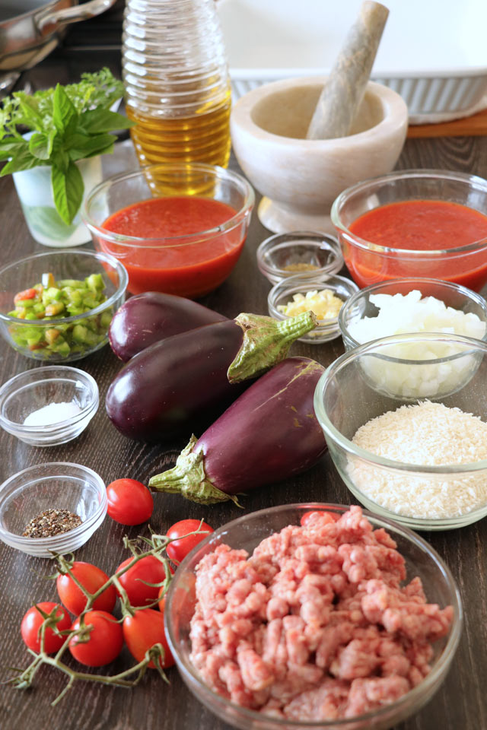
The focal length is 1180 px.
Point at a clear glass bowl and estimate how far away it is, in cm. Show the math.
Location: (180, 251)
Edge pixels: (84, 222), (246, 233)
Size in the image = √((246 − 84)² + (233 − 222)²) = 162 px
Real size ≈ 13.1 cm
Distance = focal length × real size ÷ size in the image = 1180 × 13.1 ÷ 162 = 95.4 cm
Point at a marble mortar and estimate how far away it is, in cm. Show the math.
Location: (310, 161)
Edge pixels: (242, 169), (406, 123)
Size in the image = √((406 − 242)² + (169 − 123)²) = 170 px
Real size ≈ 14.4 cm
Distance = focal length × real size ÷ size in the image = 1180 × 14.4 ÷ 170 = 100.0 cm
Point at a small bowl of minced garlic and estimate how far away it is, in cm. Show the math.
Location: (312, 300)
Edge pixels: (267, 297), (342, 305)
Size in the image = √((342 − 267)² + (305 − 297)²) = 75 px
Real size ≈ 5.9 cm
Distance = focal length × real size ÷ size in the image = 1180 × 5.9 ÷ 75 = 92.8 cm
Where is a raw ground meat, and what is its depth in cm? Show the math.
Location: (314, 623)
Edge pixels: (191, 625), (451, 618)
Size in the image = √((451 − 191)² + (625 − 618)²) = 260 px
Real size ≈ 14.1 cm
Distance = focal length × real size ÷ size in the image = 1180 × 14.1 ÷ 260 = 64.0 cm
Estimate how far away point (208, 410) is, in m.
0.809
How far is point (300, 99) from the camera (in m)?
1.078
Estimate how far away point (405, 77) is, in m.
1.128
